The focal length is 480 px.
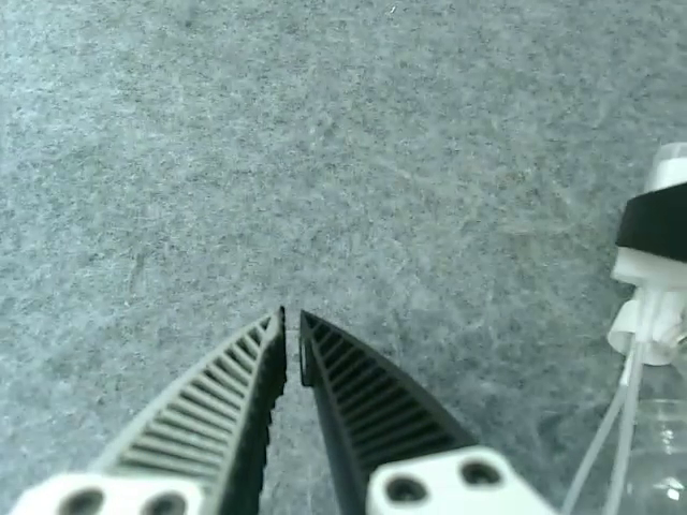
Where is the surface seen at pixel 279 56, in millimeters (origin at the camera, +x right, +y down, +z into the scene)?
(-30, -98, 230)

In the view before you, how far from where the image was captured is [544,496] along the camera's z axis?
16.4 centimetres

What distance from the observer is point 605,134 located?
8.58 inches

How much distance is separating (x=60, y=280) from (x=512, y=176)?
0.619ft

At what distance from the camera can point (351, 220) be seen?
7.84 inches

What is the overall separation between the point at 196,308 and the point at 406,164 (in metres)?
0.106

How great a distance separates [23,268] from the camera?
0.189 meters

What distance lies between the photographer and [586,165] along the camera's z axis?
0.697 feet

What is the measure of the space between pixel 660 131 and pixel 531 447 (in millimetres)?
156

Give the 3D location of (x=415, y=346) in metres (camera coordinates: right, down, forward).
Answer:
(0.027, 0.031, 0.181)

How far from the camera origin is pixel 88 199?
0.656 feet

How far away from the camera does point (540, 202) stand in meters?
0.205

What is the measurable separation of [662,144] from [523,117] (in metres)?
0.063

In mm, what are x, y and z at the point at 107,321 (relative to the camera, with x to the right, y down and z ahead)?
(-88, 22, 182)

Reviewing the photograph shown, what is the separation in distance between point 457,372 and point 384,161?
0.307ft

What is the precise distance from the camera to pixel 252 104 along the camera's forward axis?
0.219 meters

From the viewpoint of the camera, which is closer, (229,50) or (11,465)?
(11,465)

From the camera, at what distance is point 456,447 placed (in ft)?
0.274

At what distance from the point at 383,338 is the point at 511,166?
0.096m

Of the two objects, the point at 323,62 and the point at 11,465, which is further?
the point at 323,62
